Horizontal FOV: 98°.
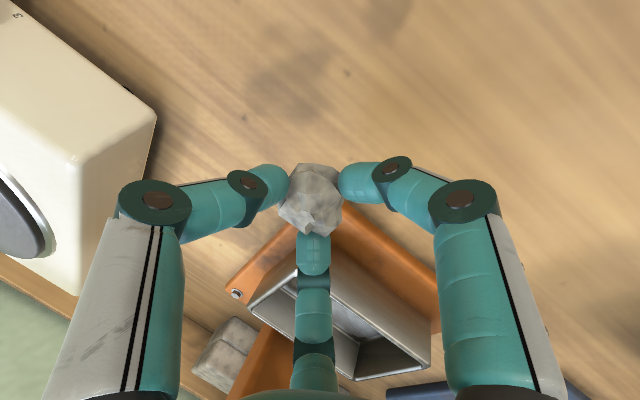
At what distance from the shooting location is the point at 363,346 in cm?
28.5

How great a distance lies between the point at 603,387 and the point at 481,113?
0.28 meters

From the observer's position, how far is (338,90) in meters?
0.16

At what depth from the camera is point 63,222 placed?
0.21 m

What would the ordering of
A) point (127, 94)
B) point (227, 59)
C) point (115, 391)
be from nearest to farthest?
point (115, 391) → point (227, 59) → point (127, 94)

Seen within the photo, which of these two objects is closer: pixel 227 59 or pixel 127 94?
pixel 227 59

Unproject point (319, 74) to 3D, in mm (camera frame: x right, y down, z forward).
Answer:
(0, -73, 162)

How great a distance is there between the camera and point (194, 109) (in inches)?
8.06

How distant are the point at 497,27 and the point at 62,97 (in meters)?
0.25

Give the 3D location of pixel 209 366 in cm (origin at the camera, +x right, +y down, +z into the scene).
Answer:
(-13.7, 20.6, 34.2)

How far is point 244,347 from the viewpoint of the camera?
37.5 centimetres

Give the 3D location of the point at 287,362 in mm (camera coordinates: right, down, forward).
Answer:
(-31, 157, 267)

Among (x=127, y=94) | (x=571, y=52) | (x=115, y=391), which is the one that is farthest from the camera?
(x=127, y=94)

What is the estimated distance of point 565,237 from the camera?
0.569 feet

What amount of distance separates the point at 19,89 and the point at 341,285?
0.774 feet

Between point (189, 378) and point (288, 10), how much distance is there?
0.48 metres

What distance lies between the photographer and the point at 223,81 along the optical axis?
18.4 centimetres

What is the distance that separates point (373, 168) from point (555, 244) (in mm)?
149

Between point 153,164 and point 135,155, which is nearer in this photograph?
point 135,155

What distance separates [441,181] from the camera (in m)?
0.09

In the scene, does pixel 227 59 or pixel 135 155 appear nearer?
pixel 227 59

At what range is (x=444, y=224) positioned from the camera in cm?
7.7

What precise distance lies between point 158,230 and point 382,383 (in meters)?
0.41
